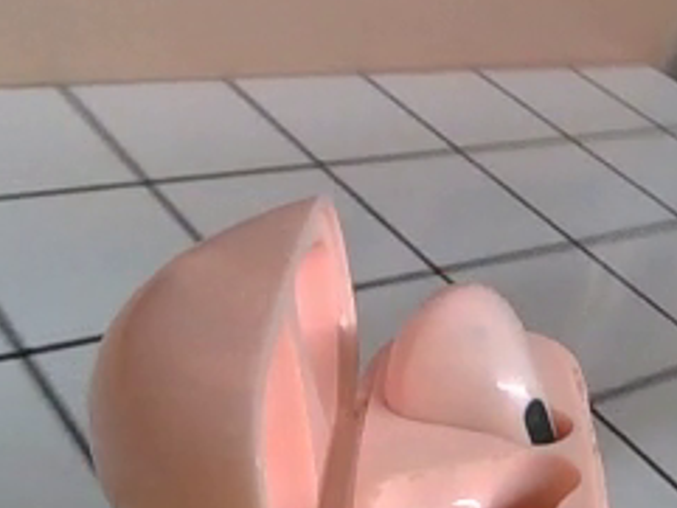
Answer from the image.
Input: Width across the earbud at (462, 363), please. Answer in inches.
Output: 0.5 in.
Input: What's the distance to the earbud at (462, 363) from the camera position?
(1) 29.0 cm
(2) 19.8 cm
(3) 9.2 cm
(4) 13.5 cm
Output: (3)
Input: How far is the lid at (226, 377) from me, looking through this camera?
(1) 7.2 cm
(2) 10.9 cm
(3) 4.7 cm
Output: (1)
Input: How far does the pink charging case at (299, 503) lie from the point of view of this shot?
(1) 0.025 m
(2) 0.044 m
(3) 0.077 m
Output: (3)
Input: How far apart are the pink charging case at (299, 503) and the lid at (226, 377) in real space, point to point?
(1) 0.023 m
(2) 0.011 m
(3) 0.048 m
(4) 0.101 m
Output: (2)
